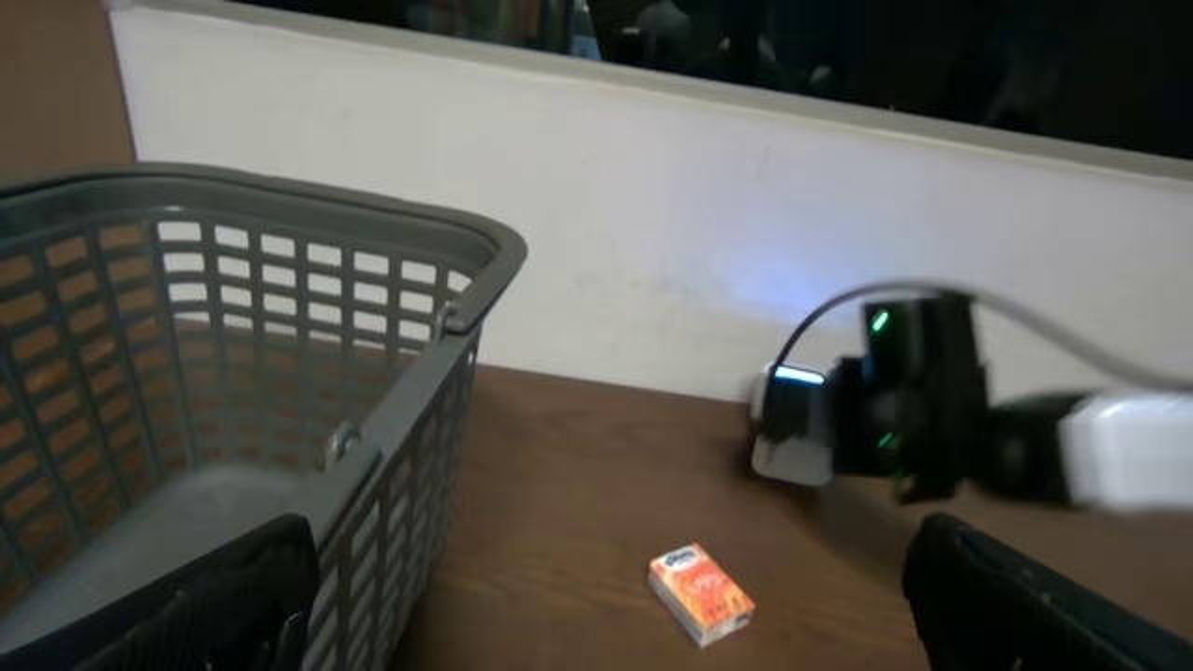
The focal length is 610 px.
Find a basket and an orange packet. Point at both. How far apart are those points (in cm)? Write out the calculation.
Basket: pixel (243, 310), depth ≈ 45.0 cm
Orange packet: pixel (698, 589), depth ≈ 48.6 cm
Difference in the image plane ≈ 41.2 cm
Depth difference = 48.6 − 45.0 = 3.6 cm
Distance = √(difference in the image plane² + depth difference²) = √(41.2² + 3.6²) = 41.4 cm
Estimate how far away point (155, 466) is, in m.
0.475
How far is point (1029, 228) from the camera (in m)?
0.658
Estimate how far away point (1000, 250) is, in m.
0.672
